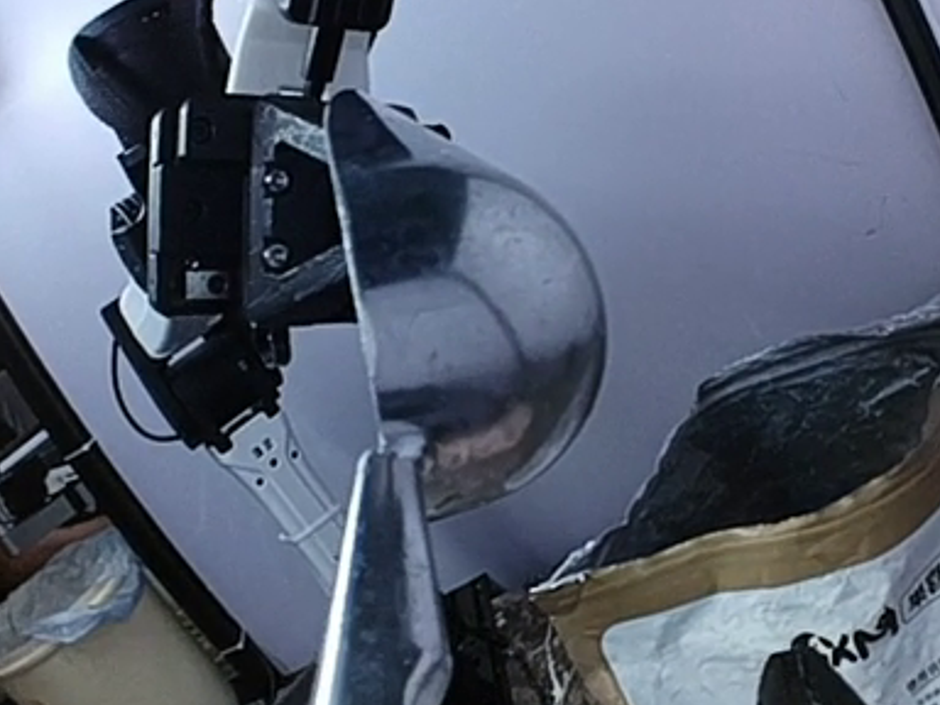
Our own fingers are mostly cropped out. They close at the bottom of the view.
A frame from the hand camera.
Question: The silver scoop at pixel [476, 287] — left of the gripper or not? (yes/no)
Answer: yes

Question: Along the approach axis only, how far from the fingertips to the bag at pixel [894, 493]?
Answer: 5.0 in

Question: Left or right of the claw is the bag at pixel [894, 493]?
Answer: right

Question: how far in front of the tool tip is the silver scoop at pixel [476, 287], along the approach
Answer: 1.6 in

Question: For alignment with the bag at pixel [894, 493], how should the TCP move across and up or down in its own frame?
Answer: right by 4.0 in, down by 3.3 in

